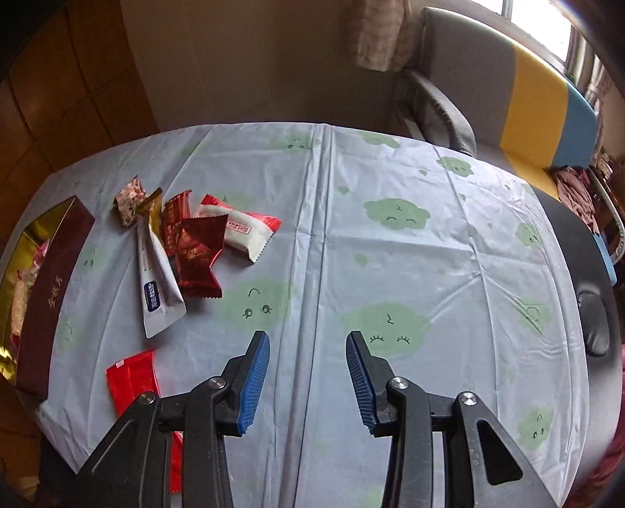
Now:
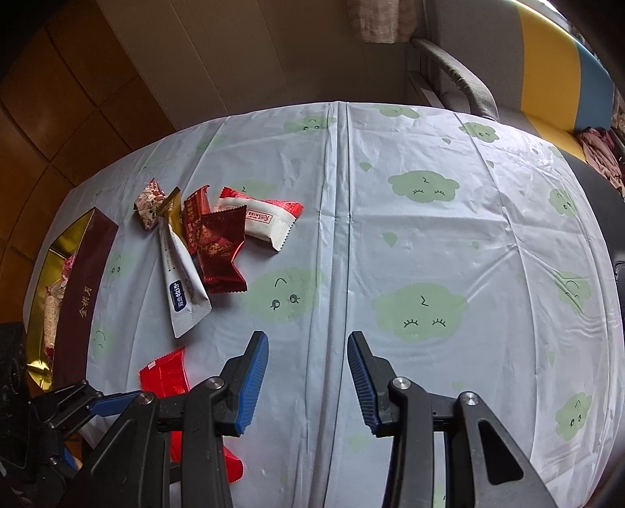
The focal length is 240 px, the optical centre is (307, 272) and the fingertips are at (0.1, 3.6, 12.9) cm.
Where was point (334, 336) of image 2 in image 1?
[303, 347]
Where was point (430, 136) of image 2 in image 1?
[408, 167]
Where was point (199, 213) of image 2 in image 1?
[180, 216]
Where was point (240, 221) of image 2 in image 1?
[220, 229]
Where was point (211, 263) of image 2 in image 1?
[189, 267]
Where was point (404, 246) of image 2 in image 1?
[374, 268]
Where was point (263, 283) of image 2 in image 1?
[237, 291]
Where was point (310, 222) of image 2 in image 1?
[287, 237]
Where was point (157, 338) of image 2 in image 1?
[127, 337]
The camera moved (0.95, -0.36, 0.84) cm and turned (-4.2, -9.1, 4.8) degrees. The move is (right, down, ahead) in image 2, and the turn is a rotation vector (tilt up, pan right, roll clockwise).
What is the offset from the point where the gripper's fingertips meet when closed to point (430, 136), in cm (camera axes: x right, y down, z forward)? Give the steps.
Same point in image 1: (408, 167)
Lens distortion: too large to triangulate
Depth by eye ≈ 22.4 cm
Right of the camera ≈ 14.7 cm
Down from the camera ≈ -16.1 cm
Offset = (right, down, depth) - fingertips = (14.7, -16.1, 22.4) - (0.1, 3.6, 12.9) = (14.6, -19.7, 9.5) cm
If I closed now, would that point be between the fingertips? no
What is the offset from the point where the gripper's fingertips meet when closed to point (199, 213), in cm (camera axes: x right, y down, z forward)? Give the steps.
Same point in image 1: (180, 216)
Lens distortion: too large to triangulate
Depth by eye ≈ 21.1 cm
Right of the camera ≈ -10.4 cm
Down from the camera ≈ -5.8 cm
Offset = (right, down, depth) - fingertips = (-10.4, -5.8, 21.1) - (0.1, 3.6, 12.9) = (-10.5, -9.4, 8.2) cm
If I closed now, would that point be between the fingertips? no
